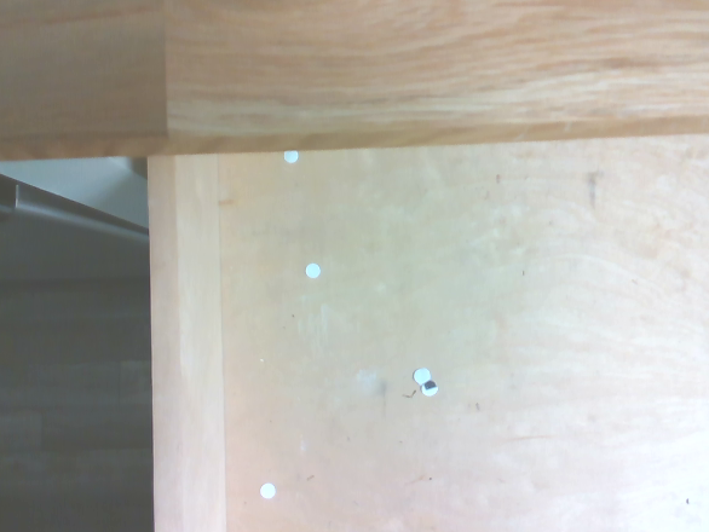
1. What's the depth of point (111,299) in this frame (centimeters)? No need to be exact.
Estimated at 126 cm.
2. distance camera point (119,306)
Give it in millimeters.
About 1265 mm.
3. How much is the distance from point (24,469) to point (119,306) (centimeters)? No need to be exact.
About 31 cm, straight-line.
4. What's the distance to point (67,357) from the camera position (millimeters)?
Depth: 1258 mm.
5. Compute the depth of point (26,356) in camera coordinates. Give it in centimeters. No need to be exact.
The depth is 126 cm.
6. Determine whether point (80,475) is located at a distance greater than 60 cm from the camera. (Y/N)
Y
